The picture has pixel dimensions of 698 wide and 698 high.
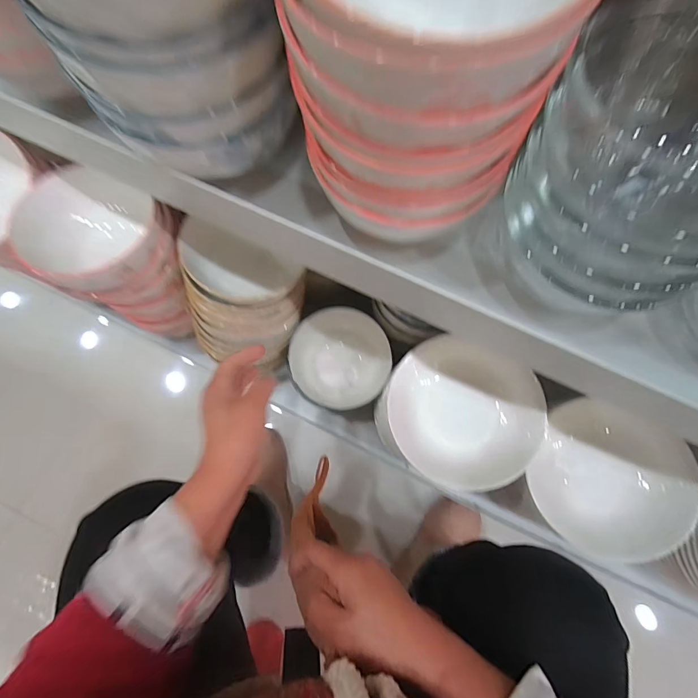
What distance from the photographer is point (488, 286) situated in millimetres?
313

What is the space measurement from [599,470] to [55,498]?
0.967 m

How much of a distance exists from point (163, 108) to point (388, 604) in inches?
14.44

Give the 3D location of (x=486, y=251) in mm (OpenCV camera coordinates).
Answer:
(113, -80, 321)

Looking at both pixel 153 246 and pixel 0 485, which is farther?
pixel 0 485

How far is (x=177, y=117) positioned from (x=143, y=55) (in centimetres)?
3.8

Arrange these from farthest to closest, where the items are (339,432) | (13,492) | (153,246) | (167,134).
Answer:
(13,492) → (339,432) → (153,246) → (167,134)

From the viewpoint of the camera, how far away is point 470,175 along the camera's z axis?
0.702 ft

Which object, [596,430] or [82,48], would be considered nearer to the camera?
[82,48]

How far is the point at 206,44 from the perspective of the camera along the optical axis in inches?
7.84

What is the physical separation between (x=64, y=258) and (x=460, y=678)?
55.7 cm

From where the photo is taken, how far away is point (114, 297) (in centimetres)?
44.8

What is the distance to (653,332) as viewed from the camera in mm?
307

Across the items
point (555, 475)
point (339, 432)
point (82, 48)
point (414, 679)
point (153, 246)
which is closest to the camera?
point (82, 48)

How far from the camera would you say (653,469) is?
17.44 inches

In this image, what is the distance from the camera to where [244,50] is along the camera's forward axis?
0.698ft

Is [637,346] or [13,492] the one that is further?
[13,492]

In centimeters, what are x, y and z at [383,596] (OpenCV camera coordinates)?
(2.7, 19.0, 30.0)

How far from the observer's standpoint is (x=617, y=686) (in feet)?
1.055

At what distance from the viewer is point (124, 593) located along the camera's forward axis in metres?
0.261

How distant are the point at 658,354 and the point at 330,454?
598 mm

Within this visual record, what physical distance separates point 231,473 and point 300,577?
4.63 inches

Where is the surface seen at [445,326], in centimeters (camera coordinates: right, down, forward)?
(12.9, -3.0, 52.4)
